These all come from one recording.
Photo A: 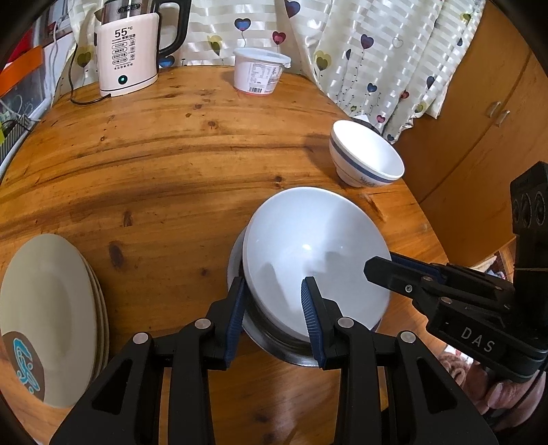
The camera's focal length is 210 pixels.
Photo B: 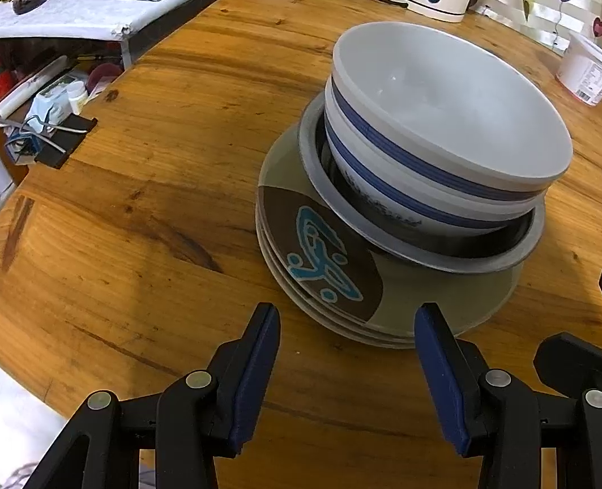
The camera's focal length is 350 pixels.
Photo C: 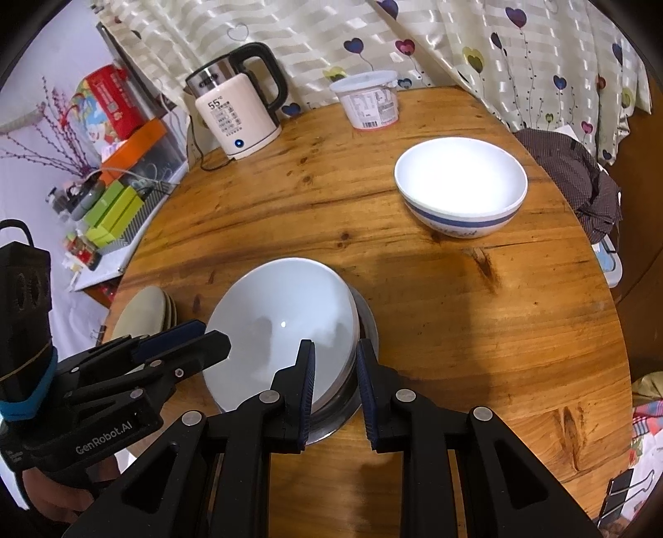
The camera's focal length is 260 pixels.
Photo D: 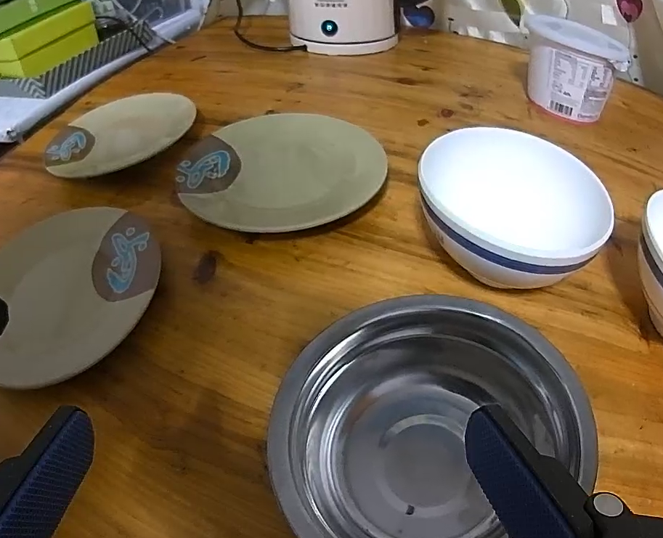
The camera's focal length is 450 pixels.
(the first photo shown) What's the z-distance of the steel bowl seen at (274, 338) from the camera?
11.6 centimetres
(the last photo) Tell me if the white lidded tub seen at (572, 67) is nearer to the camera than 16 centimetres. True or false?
false
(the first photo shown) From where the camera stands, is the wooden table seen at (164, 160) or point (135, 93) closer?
the wooden table seen at (164, 160)
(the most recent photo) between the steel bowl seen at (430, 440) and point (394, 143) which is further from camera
point (394, 143)
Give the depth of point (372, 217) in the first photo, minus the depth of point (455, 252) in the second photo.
12.5 centimetres
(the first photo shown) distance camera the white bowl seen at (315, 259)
17.3 centimetres
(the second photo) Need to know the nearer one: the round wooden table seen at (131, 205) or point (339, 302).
point (339, 302)
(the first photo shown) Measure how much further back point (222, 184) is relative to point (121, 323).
9.5 centimetres
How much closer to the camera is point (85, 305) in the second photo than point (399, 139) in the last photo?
20.6 centimetres
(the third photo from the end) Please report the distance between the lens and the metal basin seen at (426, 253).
11.8 centimetres
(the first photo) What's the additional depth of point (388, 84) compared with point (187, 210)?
43.3 centimetres
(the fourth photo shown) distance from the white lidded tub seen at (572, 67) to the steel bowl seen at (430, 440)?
36.9 centimetres
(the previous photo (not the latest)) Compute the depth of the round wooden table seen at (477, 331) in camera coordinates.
16.1 centimetres
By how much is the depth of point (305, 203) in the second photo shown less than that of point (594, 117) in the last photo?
22.2 centimetres
